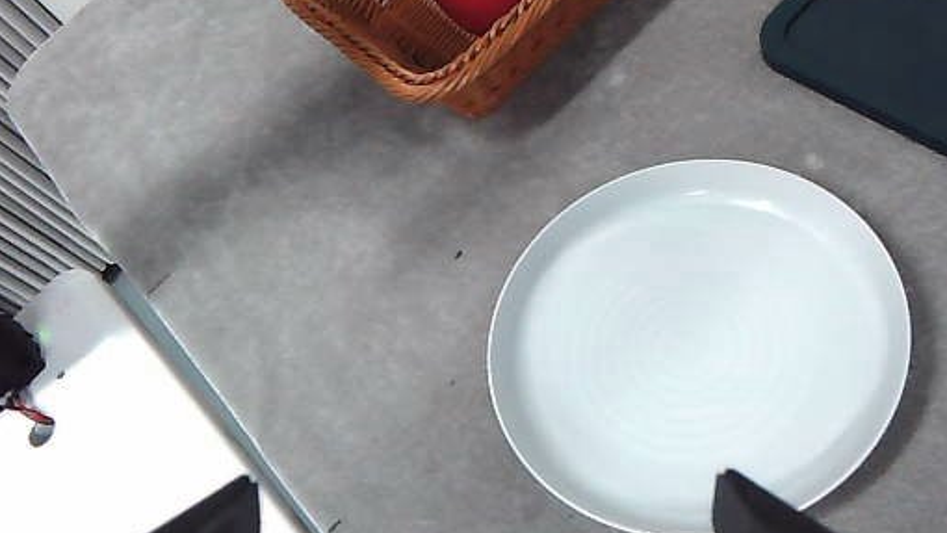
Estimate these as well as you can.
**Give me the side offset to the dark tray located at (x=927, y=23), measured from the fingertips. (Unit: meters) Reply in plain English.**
The left/right displacement of the dark tray located at (x=927, y=23) relative to the tool tip is 0.218 meters right.

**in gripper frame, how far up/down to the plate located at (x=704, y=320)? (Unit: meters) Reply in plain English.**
The TCP, moving up or down in the end effector's frame to center on the plate located at (x=704, y=320), needs to go 0.079 meters down.

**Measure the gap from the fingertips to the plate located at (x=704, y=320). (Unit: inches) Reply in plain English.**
Right now, the plate located at (x=704, y=320) is 11.3 inches from the gripper tips.

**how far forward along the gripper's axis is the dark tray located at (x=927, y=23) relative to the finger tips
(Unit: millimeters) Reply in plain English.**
Along where the gripper points, the separation between its tips and the dark tray located at (x=927, y=23) is 334 millimeters.

